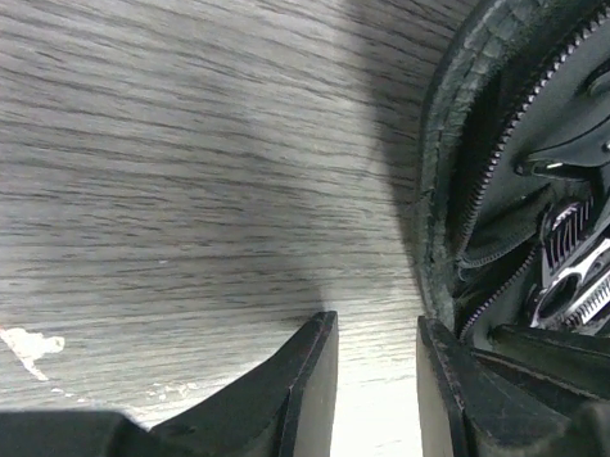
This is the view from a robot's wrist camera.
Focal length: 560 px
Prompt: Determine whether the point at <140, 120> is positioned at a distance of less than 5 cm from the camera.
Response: no

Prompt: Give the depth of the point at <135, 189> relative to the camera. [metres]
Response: approximately 0.11 m

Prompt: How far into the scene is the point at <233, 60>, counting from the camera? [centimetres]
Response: approximately 11 cm

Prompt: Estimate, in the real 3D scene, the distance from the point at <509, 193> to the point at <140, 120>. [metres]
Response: approximately 0.09 m

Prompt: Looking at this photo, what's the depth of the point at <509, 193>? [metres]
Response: approximately 0.14 m

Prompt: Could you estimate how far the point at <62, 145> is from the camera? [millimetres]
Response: approximately 98 mm

